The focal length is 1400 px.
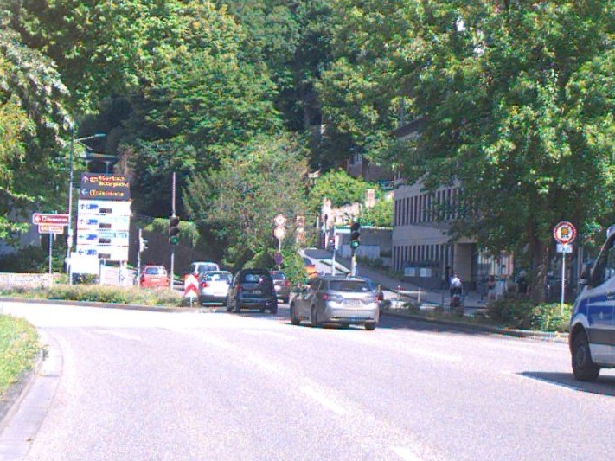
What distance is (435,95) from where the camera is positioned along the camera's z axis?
152 ft

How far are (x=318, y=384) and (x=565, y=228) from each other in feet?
75.7

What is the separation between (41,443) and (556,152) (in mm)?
27087

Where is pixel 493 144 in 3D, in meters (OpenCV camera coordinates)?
(5.08, -2.25, 38.46)

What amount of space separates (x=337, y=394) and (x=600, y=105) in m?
27.4

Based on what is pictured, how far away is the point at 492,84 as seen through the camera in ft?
136

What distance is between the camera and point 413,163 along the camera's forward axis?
139 feet

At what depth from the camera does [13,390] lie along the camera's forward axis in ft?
49.0

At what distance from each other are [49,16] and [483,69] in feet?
124

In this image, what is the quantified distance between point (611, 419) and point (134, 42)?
58.8 m

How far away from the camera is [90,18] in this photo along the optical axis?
69765 millimetres

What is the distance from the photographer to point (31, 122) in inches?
1753

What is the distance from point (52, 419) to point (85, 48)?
58024 mm

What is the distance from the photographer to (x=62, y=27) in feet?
228

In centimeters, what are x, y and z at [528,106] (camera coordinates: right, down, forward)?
(623, -332, 3961)

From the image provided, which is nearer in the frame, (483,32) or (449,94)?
(483,32)

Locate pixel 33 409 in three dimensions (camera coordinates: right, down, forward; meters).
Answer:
(-2.91, 1.82, 14.73)

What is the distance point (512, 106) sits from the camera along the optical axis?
39266 mm

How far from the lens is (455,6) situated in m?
43.5
